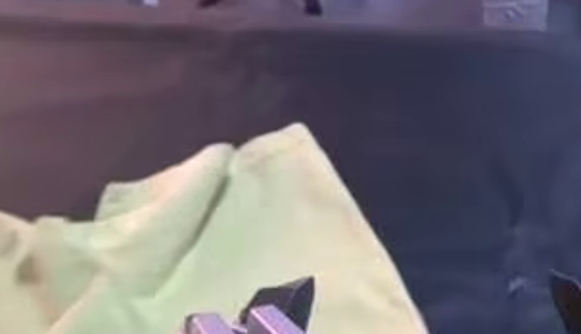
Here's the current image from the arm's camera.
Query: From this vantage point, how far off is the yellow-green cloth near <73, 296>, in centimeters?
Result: The yellow-green cloth near <73, 296> sits about 33.0 cm away.
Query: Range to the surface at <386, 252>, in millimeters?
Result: It's about 314 mm away.
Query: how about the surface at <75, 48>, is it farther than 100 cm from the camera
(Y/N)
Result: N
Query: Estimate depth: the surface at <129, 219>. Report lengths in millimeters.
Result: That's 340 mm.
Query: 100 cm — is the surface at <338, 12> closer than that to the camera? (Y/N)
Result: N
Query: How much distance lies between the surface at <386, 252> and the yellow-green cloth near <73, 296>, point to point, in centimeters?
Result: 15.2 cm
